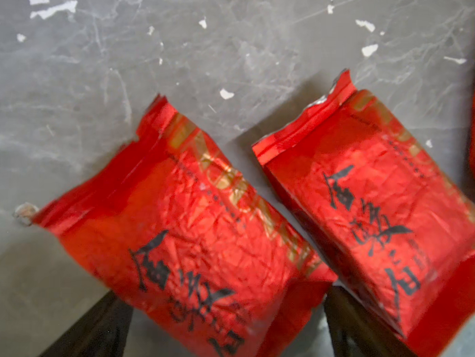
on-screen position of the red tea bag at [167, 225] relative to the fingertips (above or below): above
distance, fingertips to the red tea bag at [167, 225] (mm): 43
